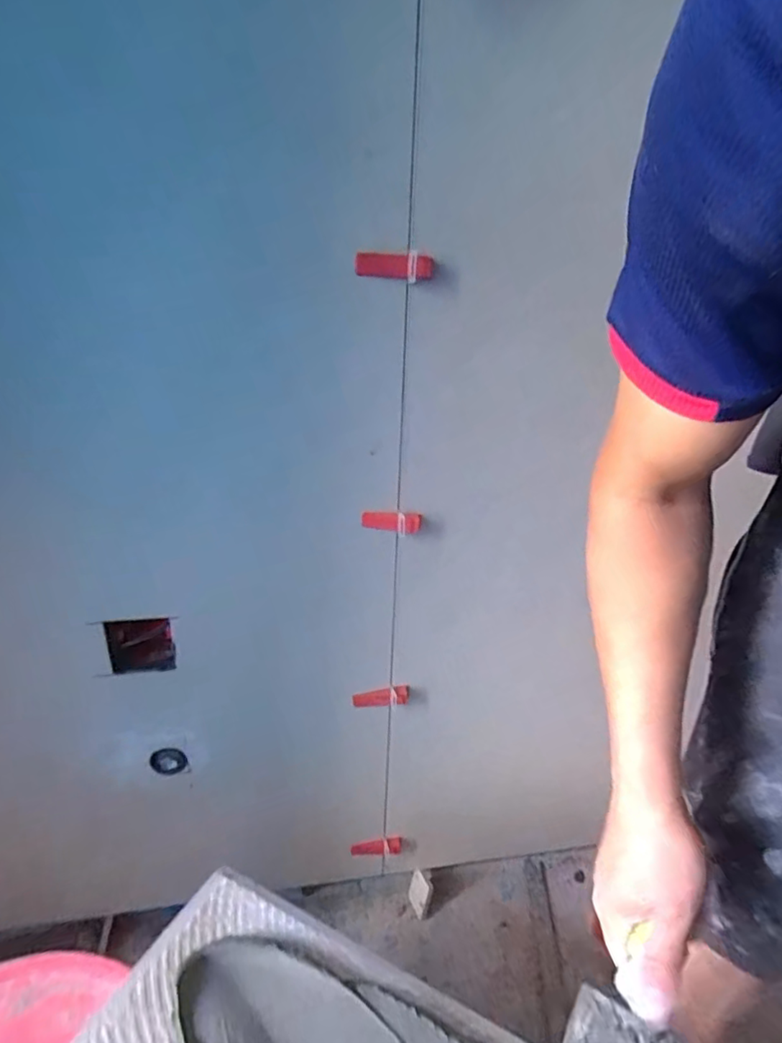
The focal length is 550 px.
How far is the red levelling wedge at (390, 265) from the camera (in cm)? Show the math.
Opposite edges: (354, 267), (437, 268)
Real size ≈ 8.2 cm
Size in the image = √((437 - 354)² + (268 - 267)²) = 83 px
Depth = focal length · real size / size in the image = 550 · 8.2 / 83 = 54.3 cm
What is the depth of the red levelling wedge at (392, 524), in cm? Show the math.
Opposite edges: (361, 521), (422, 524)
Real size ≈ 7.2 cm
Size in the image = √((422 - 361)² + (524 - 521)²) = 61 px
Depth = focal length · real size / size in the image = 550 · 7.2 / 61 = 64.9 cm
